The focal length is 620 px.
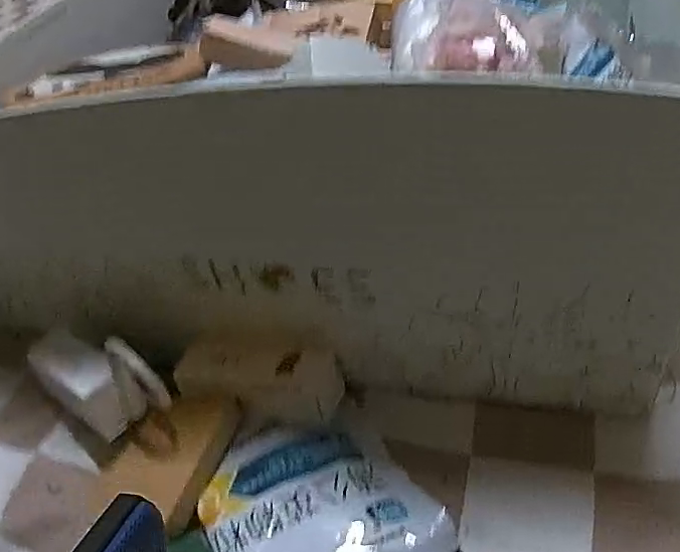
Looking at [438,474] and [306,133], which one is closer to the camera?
[306,133]

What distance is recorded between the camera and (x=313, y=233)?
16.8cm

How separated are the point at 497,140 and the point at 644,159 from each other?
33 mm

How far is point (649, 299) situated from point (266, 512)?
0.406 ft

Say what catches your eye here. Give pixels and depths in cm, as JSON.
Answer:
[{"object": "wooden block", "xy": [265, 378], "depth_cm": 19.5}, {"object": "grey container", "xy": [325, 221], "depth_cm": 16.4}, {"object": "white-and-blue packet", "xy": [325, 530], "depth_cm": 16.4}]

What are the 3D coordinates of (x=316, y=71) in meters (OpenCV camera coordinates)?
(-0.009, -0.067, 0.196)

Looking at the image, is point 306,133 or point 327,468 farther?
point 327,468

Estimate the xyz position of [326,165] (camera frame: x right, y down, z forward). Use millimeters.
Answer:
(-4, -27, 151)

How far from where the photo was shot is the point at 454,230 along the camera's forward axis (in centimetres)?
15.3

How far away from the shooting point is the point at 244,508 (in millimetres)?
175

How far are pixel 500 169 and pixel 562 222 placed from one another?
0.068ft

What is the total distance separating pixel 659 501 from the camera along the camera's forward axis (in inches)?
6.24

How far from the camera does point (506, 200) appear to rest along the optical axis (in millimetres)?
143

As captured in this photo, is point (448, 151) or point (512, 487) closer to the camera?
point (448, 151)

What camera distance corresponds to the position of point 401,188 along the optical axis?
0.149 m

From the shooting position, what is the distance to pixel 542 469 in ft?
0.580

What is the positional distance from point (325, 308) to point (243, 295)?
2.7 centimetres

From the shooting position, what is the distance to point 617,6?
1.040ft
